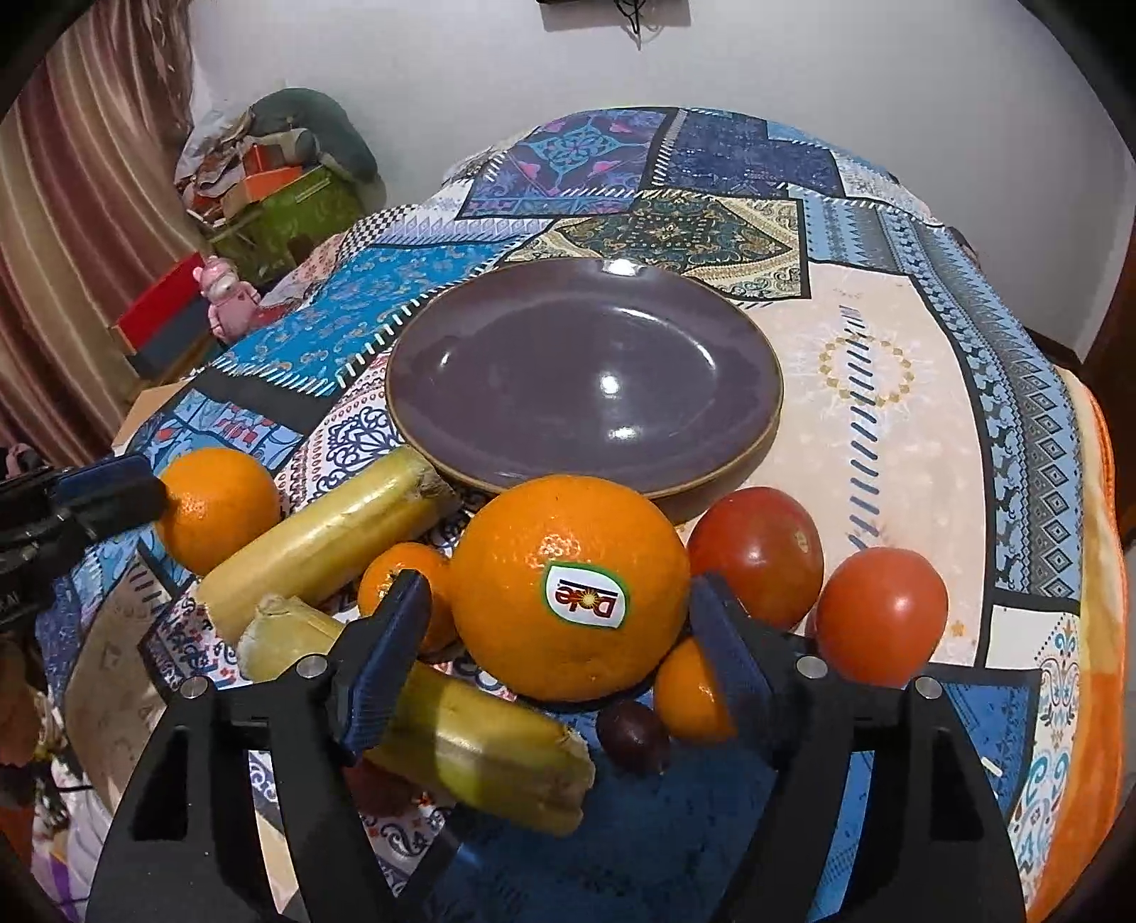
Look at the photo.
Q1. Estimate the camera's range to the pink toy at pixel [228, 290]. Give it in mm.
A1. 684 millimetres

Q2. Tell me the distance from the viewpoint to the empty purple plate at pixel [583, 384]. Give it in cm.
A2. 20.7 centimetres

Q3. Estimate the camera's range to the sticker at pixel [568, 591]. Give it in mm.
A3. 94 millimetres

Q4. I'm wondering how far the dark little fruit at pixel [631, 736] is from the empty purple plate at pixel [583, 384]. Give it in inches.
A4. 6.1 inches

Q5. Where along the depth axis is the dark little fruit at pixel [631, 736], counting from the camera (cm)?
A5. 10.4 centimetres

